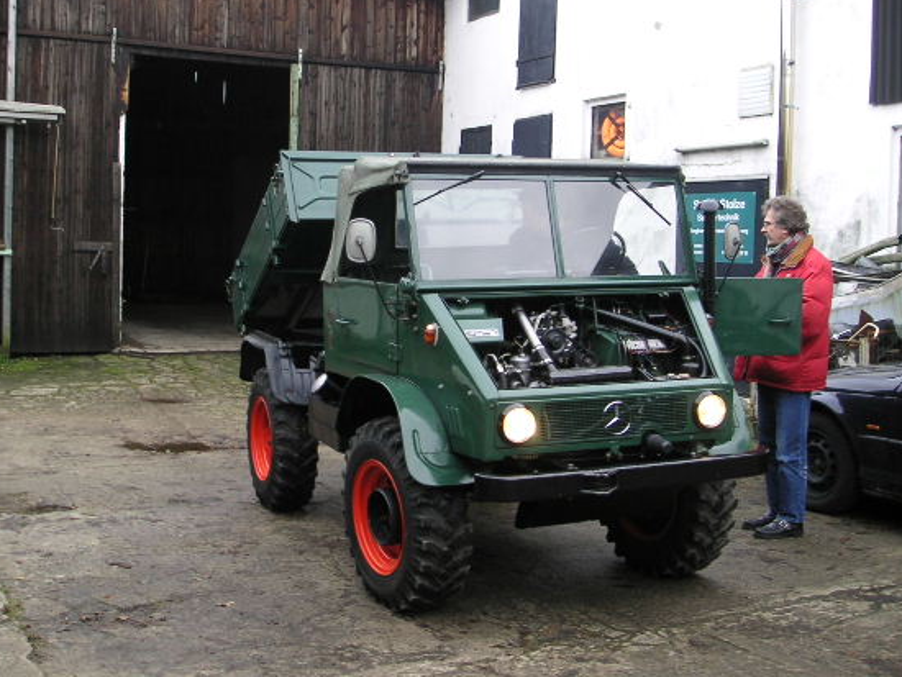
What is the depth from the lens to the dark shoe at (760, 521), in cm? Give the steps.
Edge pixels: (741, 528), (775, 517)
Physical span across the line of sight ≈ 19.7 cm
Span in pixels = sqrt((775 - 741)^2 + (528 - 517)^2) = 36 px
Focal length ≈ 1150 px
Distance from the camera = focal length * physical span / span in pixels = 1150 * 19.7 / 36 = 629.3 cm
